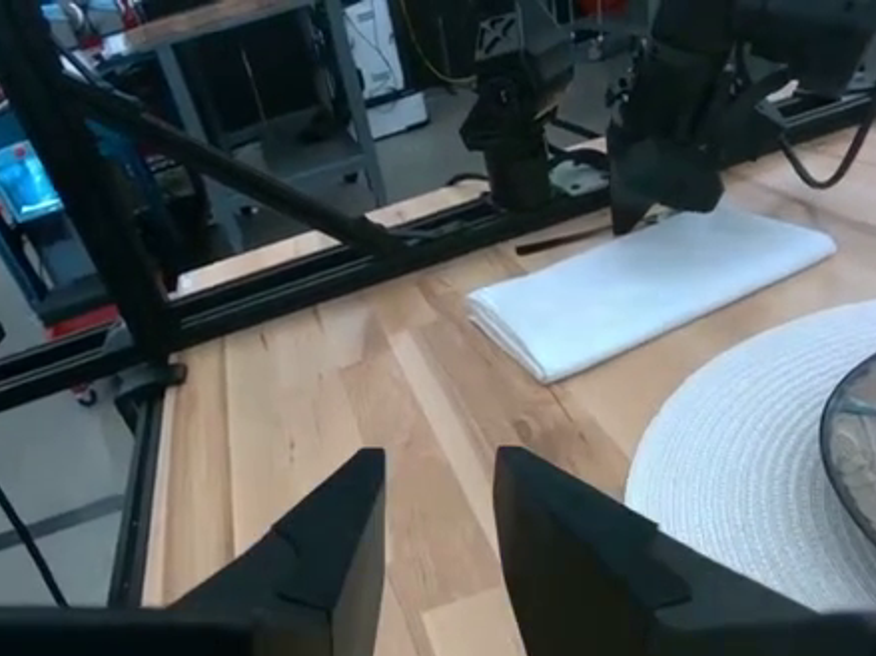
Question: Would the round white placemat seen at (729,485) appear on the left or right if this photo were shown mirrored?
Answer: Left

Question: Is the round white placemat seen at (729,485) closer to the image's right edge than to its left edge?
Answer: Yes

